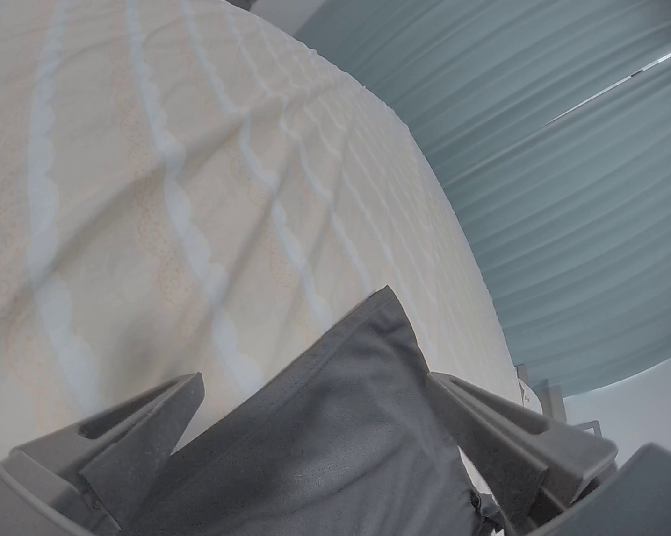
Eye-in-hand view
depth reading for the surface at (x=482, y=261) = 1327 millimeters
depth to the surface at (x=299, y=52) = 386 millimeters
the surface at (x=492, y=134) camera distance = 1101 millimeters
